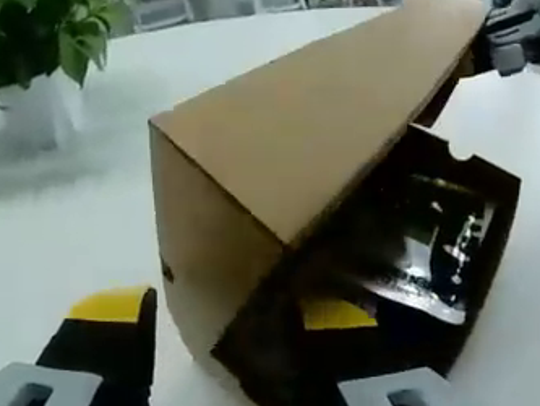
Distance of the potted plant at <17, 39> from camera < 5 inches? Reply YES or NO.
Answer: NO.
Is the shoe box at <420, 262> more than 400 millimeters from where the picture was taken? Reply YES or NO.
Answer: NO.
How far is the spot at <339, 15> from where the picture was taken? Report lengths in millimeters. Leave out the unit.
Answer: 983
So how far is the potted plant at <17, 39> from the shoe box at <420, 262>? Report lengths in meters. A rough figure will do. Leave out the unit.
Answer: 0.50
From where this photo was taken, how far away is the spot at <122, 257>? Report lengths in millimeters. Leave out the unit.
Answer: 325
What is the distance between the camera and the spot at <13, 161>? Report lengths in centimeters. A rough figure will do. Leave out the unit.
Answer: 43
